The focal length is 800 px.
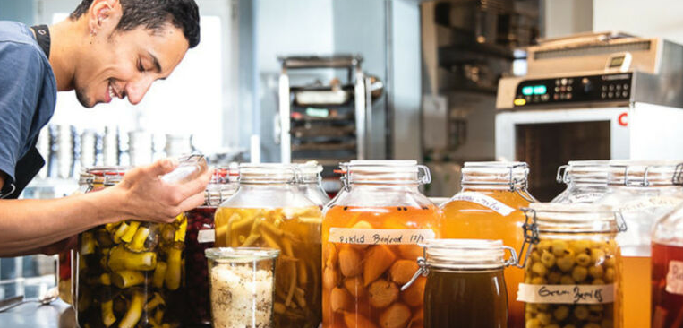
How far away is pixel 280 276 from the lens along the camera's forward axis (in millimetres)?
1176

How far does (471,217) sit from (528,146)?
2.50 metres

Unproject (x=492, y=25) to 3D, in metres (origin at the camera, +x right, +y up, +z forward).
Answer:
(1.17, 1.07, 6.17)

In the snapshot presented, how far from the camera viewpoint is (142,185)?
106 centimetres

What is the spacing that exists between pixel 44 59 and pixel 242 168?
319 millimetres

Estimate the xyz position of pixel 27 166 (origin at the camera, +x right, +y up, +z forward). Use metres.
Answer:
(-0.53, 0.00, 1.35)

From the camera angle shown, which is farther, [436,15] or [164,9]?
[436,15]

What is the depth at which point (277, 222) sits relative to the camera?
1.17 meters

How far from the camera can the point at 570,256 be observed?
826mm

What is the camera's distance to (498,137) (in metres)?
3.52

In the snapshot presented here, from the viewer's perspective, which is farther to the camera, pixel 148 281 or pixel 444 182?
pixel 444 182

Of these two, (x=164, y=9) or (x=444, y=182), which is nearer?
(x=164, y=9)

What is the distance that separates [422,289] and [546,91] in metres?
2.52

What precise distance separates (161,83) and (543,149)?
233cm

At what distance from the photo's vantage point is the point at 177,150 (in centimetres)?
439

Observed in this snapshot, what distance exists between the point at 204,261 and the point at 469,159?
446 centimetres

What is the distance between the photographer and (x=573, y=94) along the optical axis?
3.28 m

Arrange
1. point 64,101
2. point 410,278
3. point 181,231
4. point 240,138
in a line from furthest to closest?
point 240,138 > point 64,101 > point 181,231 > point 410,278

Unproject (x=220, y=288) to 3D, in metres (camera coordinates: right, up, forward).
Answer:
(-0.16, -0.16, 1.06)

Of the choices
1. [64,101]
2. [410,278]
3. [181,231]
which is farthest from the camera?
[64,101]

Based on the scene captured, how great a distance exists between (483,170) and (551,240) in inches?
10.7

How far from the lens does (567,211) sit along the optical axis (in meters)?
0.84

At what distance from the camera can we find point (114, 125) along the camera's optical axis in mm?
4344
